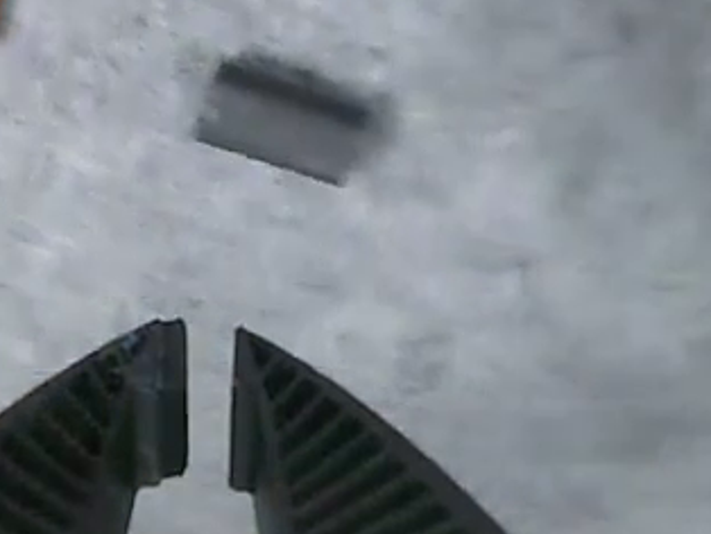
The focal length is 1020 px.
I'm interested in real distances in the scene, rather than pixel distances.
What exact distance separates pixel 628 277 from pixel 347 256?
68mm

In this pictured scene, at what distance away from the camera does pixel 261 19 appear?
0.214 metres

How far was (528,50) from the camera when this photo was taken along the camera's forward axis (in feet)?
0.738

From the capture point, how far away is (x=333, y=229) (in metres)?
0.238

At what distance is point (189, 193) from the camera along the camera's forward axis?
0.753 ft

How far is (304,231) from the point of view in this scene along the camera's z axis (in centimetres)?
23.7

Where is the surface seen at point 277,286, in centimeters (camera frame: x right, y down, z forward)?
(-1.9, 0.5, 24.2)

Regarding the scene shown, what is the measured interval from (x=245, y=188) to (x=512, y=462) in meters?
0.102

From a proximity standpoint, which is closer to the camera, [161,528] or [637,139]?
[637,139]

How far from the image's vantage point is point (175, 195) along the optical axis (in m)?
0.229

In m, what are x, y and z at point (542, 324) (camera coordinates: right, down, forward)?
(0.045, 0.014, 0.255)

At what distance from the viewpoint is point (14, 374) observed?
24.4cm

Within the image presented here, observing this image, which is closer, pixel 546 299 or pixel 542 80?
pixel 542 80

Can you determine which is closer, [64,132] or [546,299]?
[64,132]

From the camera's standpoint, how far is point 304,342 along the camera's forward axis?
249 mm

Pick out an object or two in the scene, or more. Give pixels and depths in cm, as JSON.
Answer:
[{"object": "lone black sleeve", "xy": [290, 118], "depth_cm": 20.9}]

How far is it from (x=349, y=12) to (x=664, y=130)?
78 millimetres

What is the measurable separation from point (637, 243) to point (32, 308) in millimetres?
144
